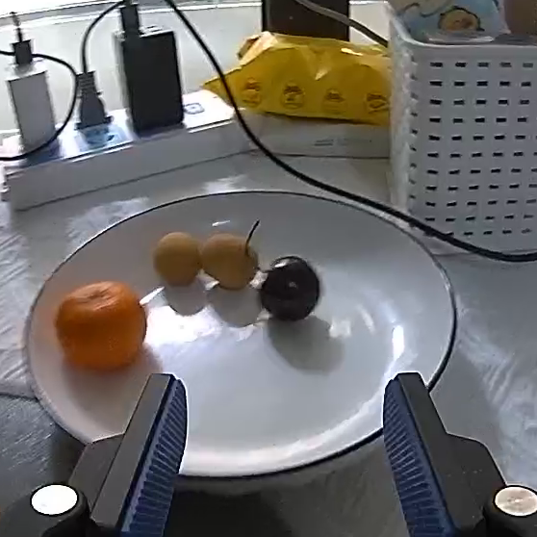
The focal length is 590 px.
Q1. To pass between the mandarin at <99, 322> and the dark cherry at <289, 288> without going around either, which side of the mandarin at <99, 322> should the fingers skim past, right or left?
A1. right

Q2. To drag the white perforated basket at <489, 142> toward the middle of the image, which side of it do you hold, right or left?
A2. left

